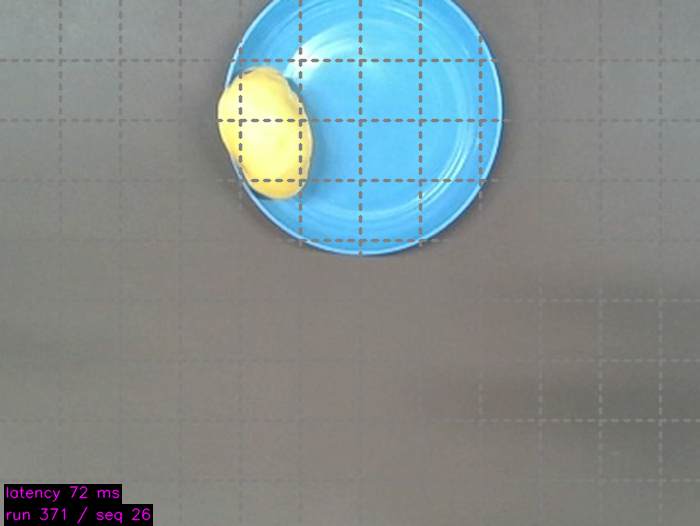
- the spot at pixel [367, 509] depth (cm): 59.9
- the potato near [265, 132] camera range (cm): 46.7
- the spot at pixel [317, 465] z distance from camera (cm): 59.1
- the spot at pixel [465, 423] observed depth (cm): 57.8
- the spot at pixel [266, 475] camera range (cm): 59.5
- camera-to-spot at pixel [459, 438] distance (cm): 58.1
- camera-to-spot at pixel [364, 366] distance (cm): 57.0
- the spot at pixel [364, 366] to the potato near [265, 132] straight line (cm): 21.1
